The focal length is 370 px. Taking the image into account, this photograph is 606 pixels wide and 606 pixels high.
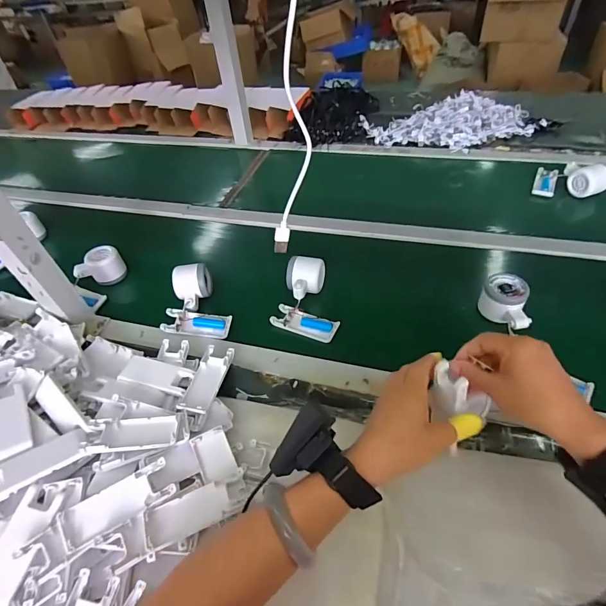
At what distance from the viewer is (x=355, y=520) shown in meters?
0.370

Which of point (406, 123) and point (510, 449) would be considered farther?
point (406, 123)

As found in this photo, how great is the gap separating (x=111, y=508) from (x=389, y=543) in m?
0.284

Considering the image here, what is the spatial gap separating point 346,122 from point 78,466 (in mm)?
1022

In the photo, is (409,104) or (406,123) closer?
(406,123)

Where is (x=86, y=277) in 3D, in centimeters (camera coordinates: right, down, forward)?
(-39.8, -4.7, 67.8)

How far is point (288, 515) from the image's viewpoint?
303 mm

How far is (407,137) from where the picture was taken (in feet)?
3.146

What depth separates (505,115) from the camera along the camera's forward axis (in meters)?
0.971

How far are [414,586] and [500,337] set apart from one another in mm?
253

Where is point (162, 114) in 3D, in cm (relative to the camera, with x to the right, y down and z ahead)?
(-43.5, -58.5, 114.7)

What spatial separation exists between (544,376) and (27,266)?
624 mm

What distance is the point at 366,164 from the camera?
95.0 cm

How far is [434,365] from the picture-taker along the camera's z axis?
386 millimetres

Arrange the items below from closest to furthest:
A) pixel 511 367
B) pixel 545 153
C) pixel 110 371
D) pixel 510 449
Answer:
pixel 511 367 → pixel 510 449 → pixel 110 371 → pixel 545 153

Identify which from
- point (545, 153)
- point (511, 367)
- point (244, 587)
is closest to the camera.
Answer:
point (244, 587)

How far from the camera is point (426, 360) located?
39.4 cm

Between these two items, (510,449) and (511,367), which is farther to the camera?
(510,449)

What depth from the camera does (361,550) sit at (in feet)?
1.176

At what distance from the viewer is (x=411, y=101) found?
1.135 metres

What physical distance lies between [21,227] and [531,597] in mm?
718

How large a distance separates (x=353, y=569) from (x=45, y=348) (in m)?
0.484

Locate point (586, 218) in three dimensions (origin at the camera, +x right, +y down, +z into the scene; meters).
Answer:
(0.598, -0.178, 0.780)
